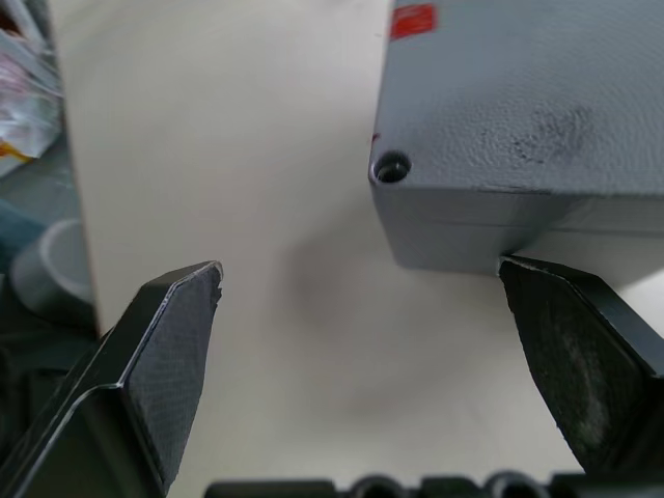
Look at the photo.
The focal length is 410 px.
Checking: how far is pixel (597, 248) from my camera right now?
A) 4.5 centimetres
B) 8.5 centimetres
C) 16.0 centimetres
B)
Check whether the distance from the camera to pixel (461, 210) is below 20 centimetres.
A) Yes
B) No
A)
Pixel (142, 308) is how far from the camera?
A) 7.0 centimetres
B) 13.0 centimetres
A)
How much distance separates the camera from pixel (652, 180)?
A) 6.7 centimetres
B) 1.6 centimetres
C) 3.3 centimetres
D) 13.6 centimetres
A)
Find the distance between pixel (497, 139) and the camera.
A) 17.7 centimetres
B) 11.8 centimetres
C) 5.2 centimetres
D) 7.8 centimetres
D)
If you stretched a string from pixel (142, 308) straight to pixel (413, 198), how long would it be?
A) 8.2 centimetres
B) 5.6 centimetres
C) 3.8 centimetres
B)
